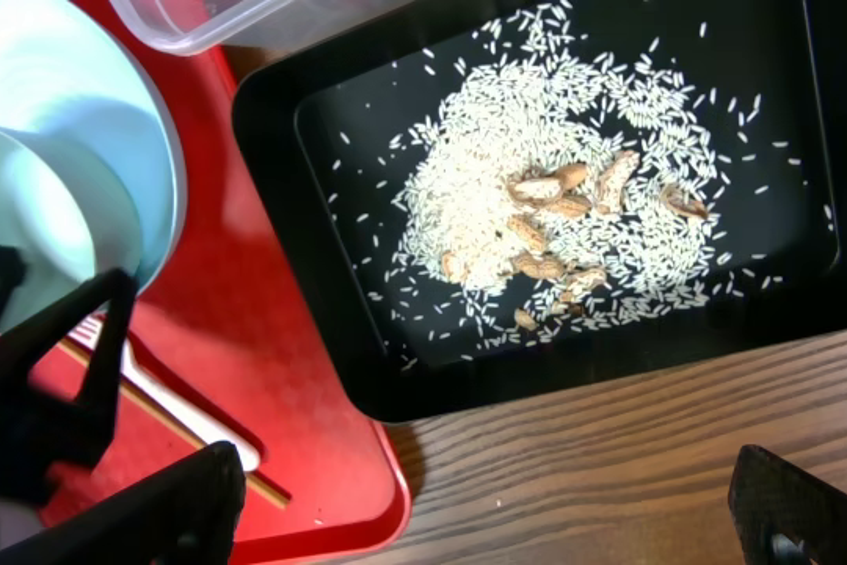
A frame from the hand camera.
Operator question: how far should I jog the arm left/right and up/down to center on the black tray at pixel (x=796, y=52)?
13.6 cm right and 7.1 cm up, roughly.
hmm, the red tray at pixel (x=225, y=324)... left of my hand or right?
It's left for the red tray at pixel (x=225, y=324).
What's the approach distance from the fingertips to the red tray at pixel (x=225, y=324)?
The red tray at pixel (x=225, y=324) is 20.2 cm ahead.
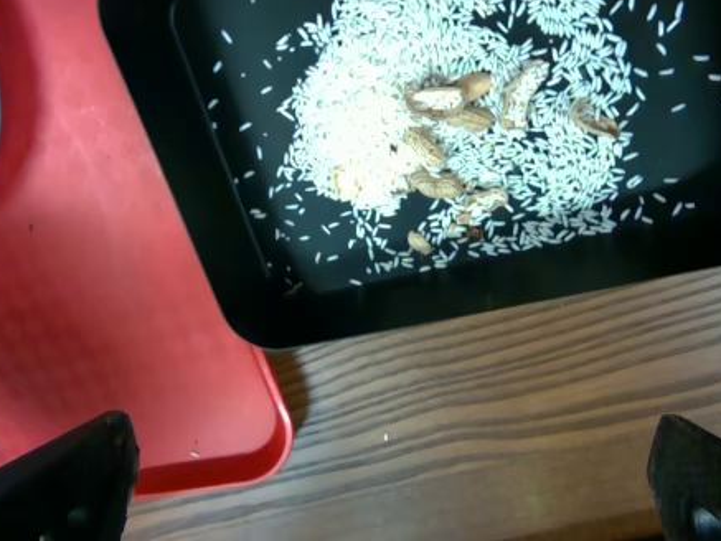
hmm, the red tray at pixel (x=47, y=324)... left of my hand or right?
It's left for the red tray.
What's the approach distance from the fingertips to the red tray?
The red tray is 20.5 cm ahead.
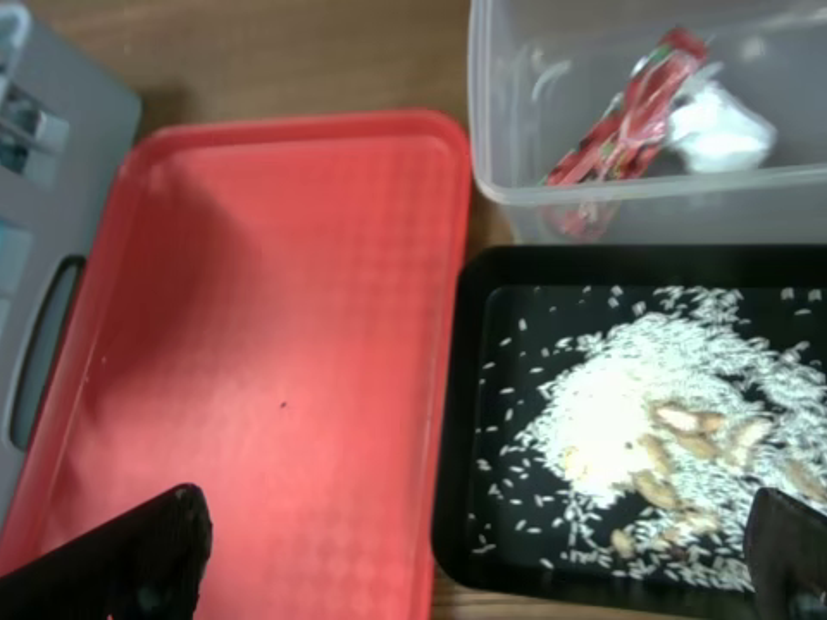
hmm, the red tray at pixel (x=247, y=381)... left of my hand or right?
It's left for the red tray.
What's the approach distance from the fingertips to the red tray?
The red tray is 25.0 cm ahead.
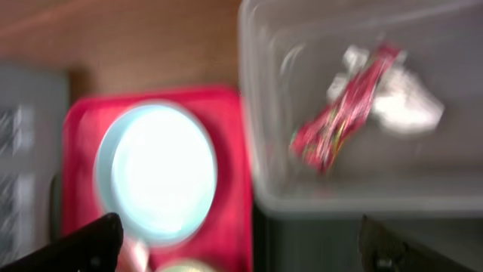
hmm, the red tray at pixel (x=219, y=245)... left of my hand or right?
It's left for the red tray.
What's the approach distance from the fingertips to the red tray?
The red tray is 15.2 cm ahead.
